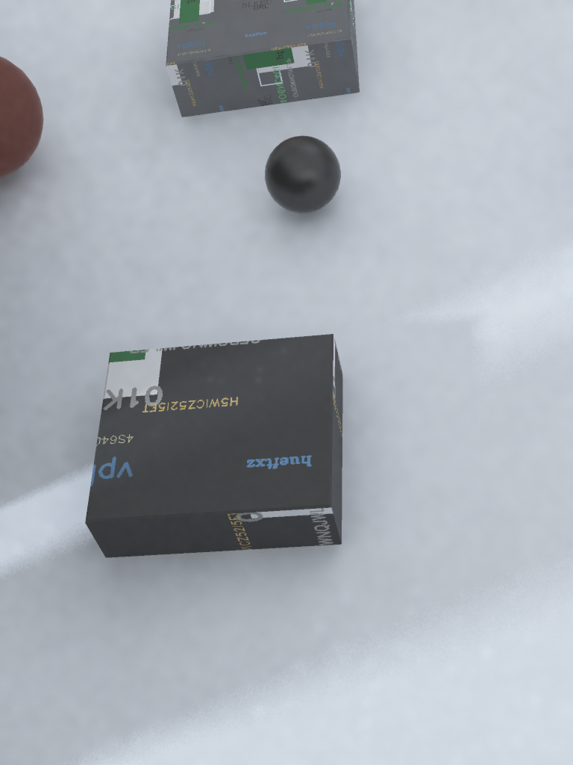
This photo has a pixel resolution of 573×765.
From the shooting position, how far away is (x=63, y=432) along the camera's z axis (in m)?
0.486

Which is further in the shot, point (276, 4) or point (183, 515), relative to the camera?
point (276, 4)

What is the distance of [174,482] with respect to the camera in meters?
0.431

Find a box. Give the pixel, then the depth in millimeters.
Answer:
[219, 448], 436 millimeters

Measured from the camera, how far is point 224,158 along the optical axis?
56.2 centimetres

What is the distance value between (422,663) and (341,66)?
0.278 m

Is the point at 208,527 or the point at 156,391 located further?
the point at 156,391

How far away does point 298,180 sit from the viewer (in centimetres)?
51.0

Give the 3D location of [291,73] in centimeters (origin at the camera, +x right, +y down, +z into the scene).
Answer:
(0.2, -13.7, 56.3)

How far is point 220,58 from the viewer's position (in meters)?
0.556

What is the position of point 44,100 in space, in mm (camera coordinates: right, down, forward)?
(-117, -136, 609)

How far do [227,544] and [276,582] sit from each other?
2.2 cm

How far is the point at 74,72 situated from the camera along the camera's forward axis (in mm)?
618

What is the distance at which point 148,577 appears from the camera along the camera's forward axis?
1.448 ft

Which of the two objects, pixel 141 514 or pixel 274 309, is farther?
pixel 274 309

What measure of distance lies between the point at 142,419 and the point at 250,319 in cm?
7.6

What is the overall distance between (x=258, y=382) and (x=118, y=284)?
106 millimetres

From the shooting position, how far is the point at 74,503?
0.465 m
